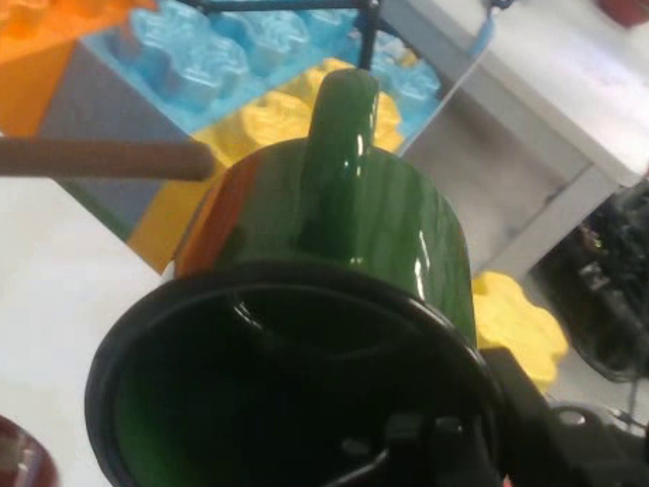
The point at (617, 62) sits 1.55 m from the camera.
The z-distance from the camera to the point at (404, 38) is 1.28 m.
The depth gap between the point at (257, 83) and the farther point at (480, 34) is 0.27 m.
Along the camera's viewing axis, the point at (557, 309) is 2.15 m out.
The Euclidean distance from the point at (153, 431) to the point at (257, 83) measures 0.83 m.
